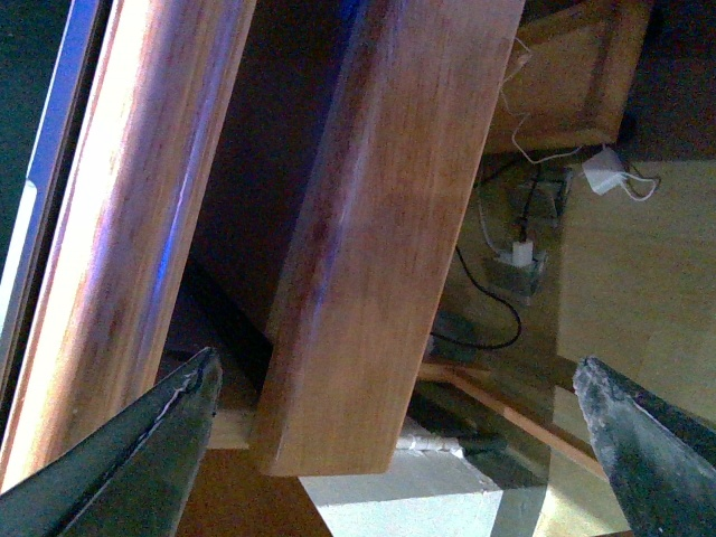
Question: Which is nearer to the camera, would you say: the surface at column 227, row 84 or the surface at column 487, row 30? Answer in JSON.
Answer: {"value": "surface at column 227, row 84"}

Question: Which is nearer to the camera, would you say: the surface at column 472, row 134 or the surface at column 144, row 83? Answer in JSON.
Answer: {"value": "surface at column 144, row 83"}

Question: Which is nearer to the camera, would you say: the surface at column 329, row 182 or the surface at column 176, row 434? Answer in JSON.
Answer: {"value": "surface at column 176, row 434"}

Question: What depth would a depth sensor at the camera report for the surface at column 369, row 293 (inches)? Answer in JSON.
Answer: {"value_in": 5.3}

